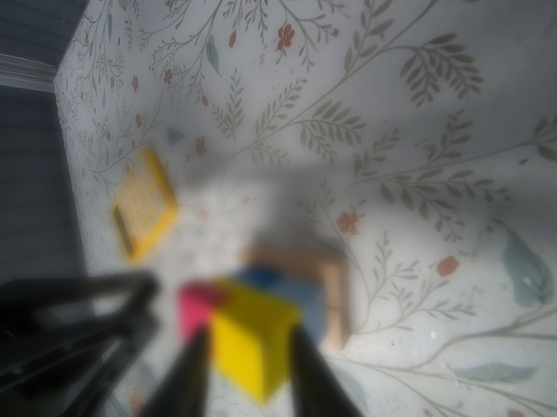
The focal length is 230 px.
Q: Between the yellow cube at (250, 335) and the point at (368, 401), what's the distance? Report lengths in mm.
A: About 108mm
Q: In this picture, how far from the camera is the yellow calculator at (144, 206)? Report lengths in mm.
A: About 263mm
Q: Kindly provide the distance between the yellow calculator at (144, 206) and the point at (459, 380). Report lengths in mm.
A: About 294mm
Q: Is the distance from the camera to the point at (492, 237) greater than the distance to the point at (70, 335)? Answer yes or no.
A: Yes
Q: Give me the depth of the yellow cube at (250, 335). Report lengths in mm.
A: About 95mm
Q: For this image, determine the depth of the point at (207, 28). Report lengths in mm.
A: About 181mm
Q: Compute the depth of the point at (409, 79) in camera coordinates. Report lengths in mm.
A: About 116mm
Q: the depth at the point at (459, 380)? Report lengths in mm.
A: About 125mm
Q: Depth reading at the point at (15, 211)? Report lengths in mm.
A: About 460mm
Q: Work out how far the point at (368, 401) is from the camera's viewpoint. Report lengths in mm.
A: About 154mm
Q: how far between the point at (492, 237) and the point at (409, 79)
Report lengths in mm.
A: About 74mm
